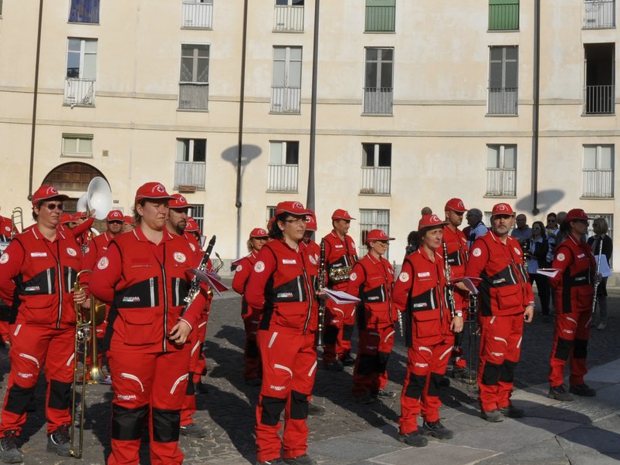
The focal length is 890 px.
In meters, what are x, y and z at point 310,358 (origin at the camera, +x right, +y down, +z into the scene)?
(0.01, 0.99, 7.07)

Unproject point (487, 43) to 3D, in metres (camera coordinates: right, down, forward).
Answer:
(6.48, -6.89, 31.93)

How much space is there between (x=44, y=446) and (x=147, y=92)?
88.5 feet

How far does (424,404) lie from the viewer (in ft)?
26.8

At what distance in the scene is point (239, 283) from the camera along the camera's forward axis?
784cm

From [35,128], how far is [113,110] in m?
2.84

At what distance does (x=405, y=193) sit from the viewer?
32.5 m

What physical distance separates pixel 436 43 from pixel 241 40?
7.35 metres

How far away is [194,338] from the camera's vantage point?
279 inches

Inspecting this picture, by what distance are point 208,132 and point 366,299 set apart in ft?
79.9

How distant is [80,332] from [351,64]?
2560 centimetres

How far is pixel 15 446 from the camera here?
24.6 ft

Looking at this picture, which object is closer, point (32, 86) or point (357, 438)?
point (357, 438)

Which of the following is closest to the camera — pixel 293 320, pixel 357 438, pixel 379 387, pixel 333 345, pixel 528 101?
pixel 293 320

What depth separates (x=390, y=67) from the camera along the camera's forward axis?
3289cm

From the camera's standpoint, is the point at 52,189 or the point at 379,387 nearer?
the point at 52,189

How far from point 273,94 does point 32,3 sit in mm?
9543

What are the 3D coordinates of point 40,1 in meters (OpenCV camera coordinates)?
(-10.02, -8.65, 33.87)

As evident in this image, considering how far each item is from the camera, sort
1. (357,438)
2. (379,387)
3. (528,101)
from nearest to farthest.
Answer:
(357,438) → (379,387) → (528,101)

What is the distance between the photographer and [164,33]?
33859 millimetres

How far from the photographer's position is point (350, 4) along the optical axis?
33230 millimetres

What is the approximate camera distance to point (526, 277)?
924 cm

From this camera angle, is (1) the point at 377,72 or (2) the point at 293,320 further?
(1) the point at 377,72
